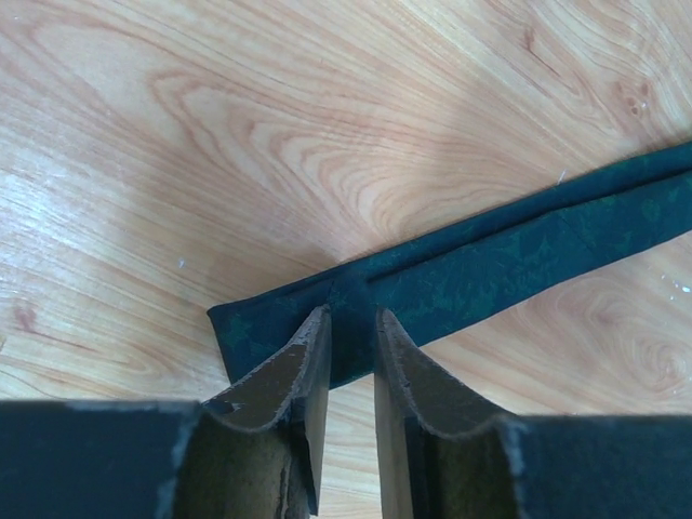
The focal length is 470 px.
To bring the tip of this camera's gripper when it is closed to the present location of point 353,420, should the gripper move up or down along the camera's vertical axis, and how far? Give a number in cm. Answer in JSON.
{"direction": "down", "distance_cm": 4.8}

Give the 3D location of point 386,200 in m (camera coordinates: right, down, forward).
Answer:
(0.016, -0.022, 0.179)

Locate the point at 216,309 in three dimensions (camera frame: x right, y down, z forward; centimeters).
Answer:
(-4.4, 1.7, 16.0)

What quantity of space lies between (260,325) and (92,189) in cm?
6.7

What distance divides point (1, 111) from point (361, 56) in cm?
11.0

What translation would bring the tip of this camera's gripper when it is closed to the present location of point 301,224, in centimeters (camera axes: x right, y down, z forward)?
(-1.8, -3.1, 1.8)

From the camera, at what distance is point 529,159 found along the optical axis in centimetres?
20.3

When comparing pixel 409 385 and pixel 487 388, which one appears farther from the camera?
pixel 487 388

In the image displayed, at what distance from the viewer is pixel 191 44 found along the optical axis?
14.2 centimetres

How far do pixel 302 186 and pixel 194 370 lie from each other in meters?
0.074

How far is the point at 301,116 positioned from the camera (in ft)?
0.523

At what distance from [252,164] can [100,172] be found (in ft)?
0.149

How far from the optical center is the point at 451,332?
19.1 centimetres

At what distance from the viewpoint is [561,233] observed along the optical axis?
0.672 ft

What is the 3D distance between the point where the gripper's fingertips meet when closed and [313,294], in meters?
0.024

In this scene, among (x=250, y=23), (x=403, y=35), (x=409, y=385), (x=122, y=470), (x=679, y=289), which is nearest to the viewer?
(x=122, y=470)

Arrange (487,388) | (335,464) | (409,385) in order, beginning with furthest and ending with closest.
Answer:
(487,388)
(335,464)
(409,385)

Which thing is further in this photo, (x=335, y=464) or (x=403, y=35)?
(x=335, y=464)

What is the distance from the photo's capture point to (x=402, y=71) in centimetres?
17.1

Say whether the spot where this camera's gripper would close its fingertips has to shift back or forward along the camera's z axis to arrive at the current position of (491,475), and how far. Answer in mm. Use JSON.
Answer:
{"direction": "back", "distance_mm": 116}

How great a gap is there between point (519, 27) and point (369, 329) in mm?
136

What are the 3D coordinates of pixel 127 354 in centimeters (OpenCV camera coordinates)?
(-7.1, 3.1, 15.2)

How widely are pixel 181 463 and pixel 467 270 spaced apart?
167 mm

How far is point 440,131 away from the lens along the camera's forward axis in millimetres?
182

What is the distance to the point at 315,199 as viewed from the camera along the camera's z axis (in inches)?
6.59

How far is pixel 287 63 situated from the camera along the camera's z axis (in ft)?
0.505
